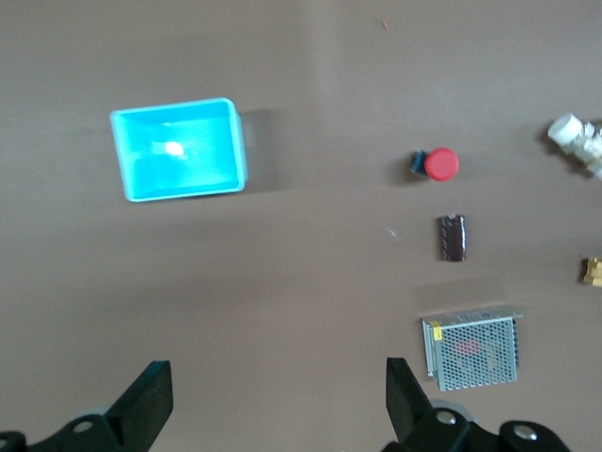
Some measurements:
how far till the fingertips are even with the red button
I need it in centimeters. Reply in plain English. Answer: Roughly 27.1 centimetres.
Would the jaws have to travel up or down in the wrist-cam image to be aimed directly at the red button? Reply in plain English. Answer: I'd say up.
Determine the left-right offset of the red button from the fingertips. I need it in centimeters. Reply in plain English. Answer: Best guess: 17.1 centimetres right.
